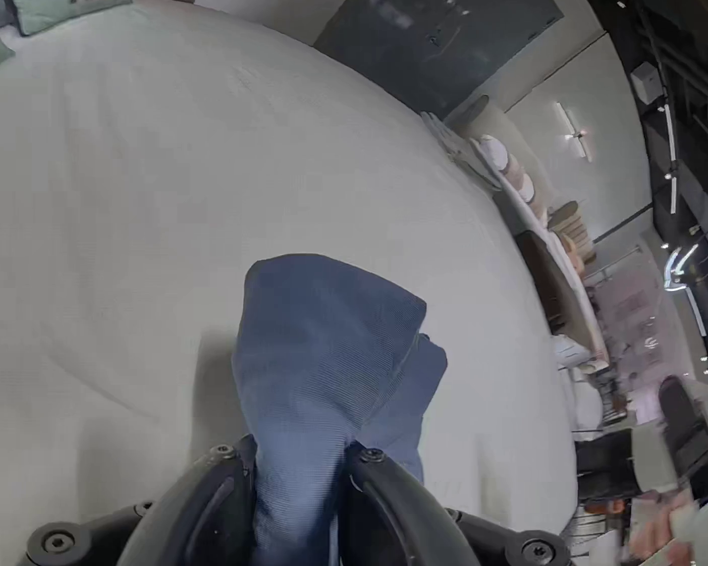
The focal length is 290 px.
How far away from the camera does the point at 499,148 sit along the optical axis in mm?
2407

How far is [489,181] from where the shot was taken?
40.44 inches

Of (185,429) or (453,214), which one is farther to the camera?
(453,214)

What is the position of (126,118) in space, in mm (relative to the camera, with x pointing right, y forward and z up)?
(-238, 216, 197)

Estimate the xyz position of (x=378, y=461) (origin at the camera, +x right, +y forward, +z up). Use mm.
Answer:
(10, 81, -57)

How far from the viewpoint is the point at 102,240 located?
15.4cm

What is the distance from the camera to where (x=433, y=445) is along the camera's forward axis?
25.6 centimetres

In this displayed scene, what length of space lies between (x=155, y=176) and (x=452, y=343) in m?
0.39

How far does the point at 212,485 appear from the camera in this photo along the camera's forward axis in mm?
59

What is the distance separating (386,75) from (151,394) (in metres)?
2.91

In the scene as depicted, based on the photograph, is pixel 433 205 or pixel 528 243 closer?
pixel 433 205

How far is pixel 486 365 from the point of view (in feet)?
1.33

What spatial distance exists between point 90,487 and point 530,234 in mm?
2224

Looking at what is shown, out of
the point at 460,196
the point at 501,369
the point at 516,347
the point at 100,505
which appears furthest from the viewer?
the point at 460,196

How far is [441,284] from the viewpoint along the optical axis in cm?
41.9

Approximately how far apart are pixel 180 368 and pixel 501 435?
0.43 meters

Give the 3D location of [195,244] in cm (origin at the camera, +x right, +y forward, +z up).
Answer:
(-12.4, 20.3, 3.3)

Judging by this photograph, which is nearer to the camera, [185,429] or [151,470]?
[151,470]

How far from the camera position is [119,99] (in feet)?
0.73

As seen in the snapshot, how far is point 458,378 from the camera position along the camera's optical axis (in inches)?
13.28

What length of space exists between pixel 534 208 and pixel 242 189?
11.384 feet

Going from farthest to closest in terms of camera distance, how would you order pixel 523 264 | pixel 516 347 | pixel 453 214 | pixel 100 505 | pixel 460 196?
pixel 523 264, pixel 460 196, pixel 453 214, pixel 516 347, pixel 100 505

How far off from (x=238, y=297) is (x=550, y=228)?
477.1 cm
